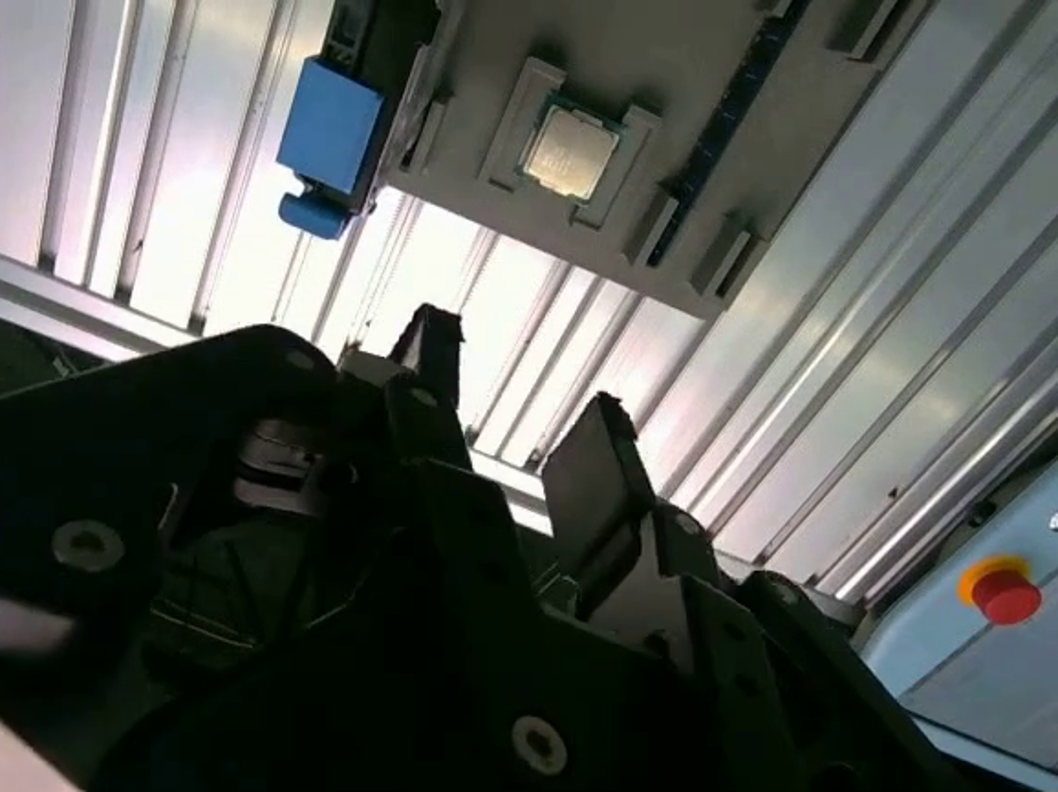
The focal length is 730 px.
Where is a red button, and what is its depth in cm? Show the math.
Position in the image: (1007, 595)
Edges: (985, 576), (1027, 619)
Apparent size = √((1027 - 985)² + (619 - 576)²) = 60 px
Real size ≈ 3.0 cm
Distance from the camera = focal length × real size / apparent size = 730 × 3.0 / 60 = 36.5 cm
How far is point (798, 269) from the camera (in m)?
0.36
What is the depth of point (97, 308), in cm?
38.3
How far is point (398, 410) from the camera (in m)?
0.11
